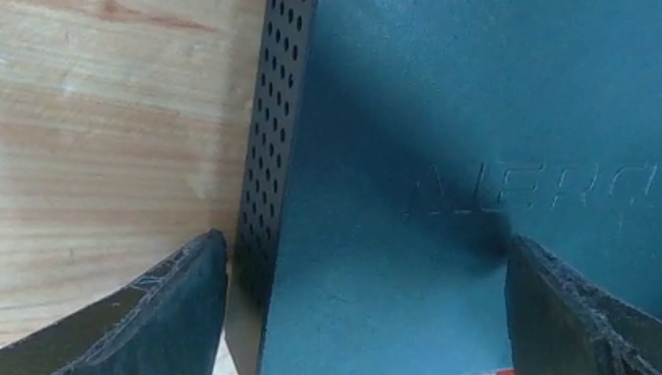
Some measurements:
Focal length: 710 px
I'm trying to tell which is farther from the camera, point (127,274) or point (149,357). Of point (127,274) and point (149,357), the one farther from the camera is point (127,274).
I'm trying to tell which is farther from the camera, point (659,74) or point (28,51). Of point (659,74) and point (28,51), the one farther from the camera is point (659,74).
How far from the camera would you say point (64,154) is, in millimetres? From where the picture was taken, point (64,154) is about 133 mm away.
